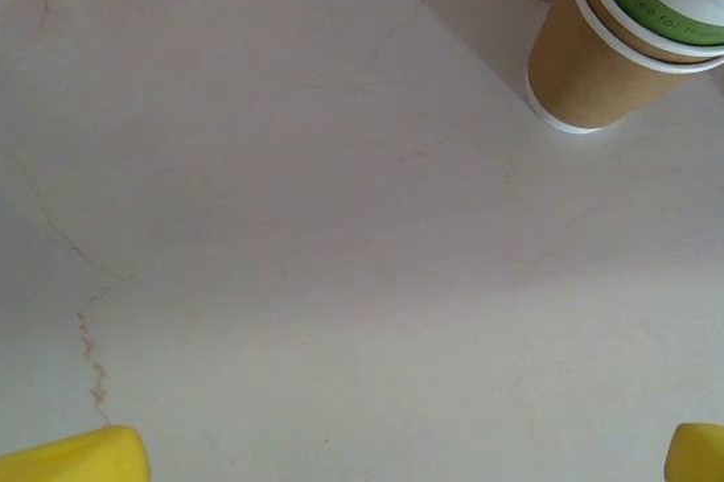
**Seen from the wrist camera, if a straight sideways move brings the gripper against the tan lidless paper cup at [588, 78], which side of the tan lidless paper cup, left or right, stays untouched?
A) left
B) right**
B)

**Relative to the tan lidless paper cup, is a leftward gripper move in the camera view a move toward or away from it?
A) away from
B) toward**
A)

